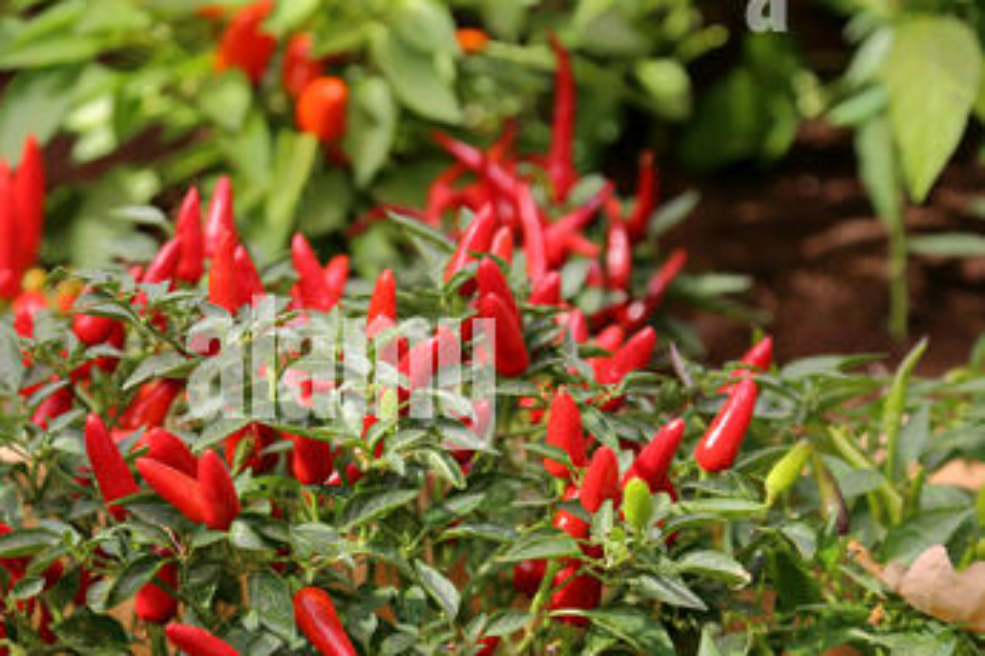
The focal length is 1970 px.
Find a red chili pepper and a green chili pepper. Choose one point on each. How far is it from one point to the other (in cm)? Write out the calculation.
Red chili pepper: pixel (562, 124), depth ≈ 73.0 cm
Green chili pepper: pixel (897, 405), depth ≈ 56.7 cm
Difference in the image plane ≈ 13.0 cm
Depth difference = 73.0 − 56.7 = 16.3 cm
Distance = √(difference in the image plane² + depth difference²) = √(13.0² + 16.3²) = 20.8 cm
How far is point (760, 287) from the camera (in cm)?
88.1
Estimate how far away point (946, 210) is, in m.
0.920
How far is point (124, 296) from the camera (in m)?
0.494
